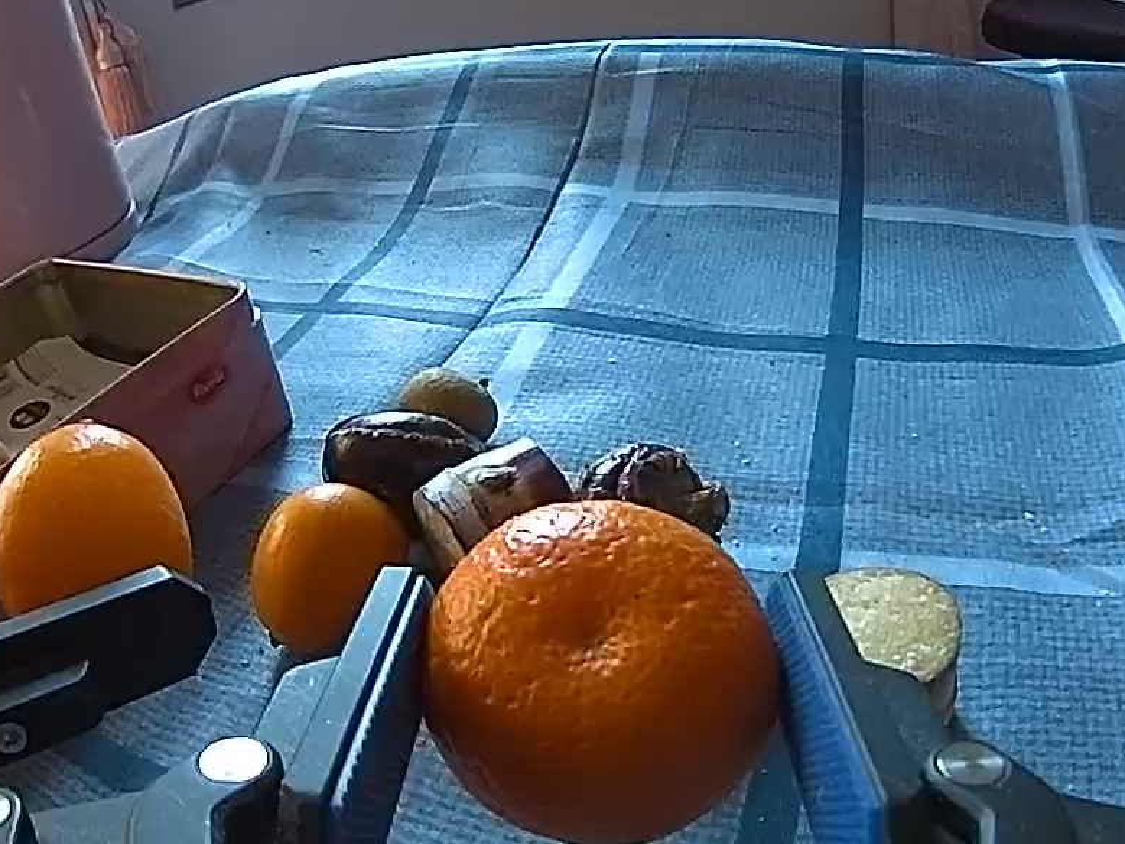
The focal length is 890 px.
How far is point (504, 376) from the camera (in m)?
0.288
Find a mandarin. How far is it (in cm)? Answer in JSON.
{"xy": [602, 659], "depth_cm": 9.8}
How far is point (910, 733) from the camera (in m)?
0.081
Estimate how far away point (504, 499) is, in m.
0.191
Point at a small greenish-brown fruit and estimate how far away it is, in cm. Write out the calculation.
Pixel: (435, 390)
Opposite edges: (407, 380), (499, 419)
Size in pixels = sqrt((499 - 407)**2 + (419 - 380)**2) = 100 px
True size ~ 2.9 cm
Depth = focal length * true size / size in pixels = 890 * 2.9 / 100 = 25.8 cm
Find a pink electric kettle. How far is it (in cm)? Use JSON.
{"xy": [2, 149], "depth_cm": 39.5}
